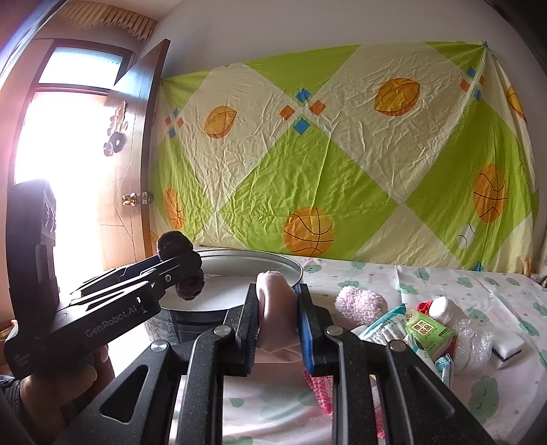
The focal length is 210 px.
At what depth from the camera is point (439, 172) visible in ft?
1.289

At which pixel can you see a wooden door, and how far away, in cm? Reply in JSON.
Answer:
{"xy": [137, 171], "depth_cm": 78.0}

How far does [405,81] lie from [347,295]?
22.40 inches

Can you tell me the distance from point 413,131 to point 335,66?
0.285 m

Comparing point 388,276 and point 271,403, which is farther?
point 388,276

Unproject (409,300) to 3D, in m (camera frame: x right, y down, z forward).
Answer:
(0.236, 0.114, 0.304)

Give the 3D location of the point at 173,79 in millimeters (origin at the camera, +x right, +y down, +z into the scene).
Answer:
(-481, -736, 698)

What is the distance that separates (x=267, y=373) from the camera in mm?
181

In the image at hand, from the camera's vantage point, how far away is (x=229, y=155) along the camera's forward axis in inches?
24.77

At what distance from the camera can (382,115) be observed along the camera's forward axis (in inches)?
16.63

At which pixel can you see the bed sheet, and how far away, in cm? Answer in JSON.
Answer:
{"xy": [444, 277], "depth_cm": 38.0}

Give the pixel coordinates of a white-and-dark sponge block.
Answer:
[509, 353]

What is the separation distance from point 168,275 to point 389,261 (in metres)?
0.540

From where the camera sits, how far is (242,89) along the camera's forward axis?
22.45 inches

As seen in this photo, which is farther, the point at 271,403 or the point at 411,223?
the point at 411,223

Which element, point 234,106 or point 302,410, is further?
point 234,106

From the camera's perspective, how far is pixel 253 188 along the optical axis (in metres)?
0.614

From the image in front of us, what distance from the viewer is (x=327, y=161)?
1.672ft

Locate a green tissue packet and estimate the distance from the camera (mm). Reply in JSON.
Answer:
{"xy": [429, 330], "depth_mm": 156}

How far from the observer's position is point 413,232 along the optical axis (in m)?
0.466

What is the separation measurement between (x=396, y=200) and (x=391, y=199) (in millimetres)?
12

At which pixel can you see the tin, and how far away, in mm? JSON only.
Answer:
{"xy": [294, 270], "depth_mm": 346}
